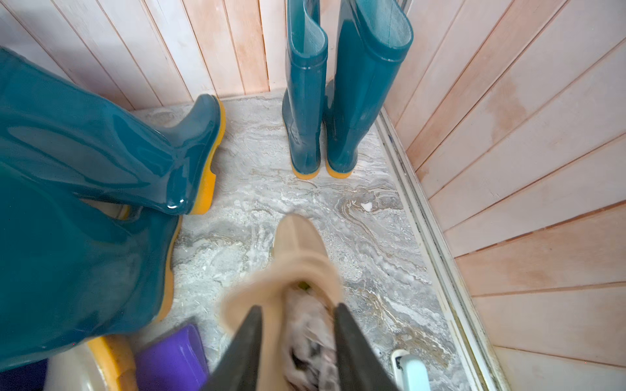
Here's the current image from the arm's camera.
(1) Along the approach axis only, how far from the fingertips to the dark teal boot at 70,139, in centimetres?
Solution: Measured along the approach axis, the fingertips are short of the dark teal boot at 70,139 by 21.2 centimetres.
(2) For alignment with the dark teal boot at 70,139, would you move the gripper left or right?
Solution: Relative to my fingers, the dark teal boot at 70,139 is on my left.
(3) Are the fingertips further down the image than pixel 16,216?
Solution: Yes.
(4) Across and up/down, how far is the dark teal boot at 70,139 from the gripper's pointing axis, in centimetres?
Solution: To center the dark teal boot at 70,139 on the tool axis, the gripper moves 29.5 centimetres left and 2.1 centimetres up.
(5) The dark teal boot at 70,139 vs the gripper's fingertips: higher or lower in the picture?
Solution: The dark teal boot at 70,139 is higher in the picture.
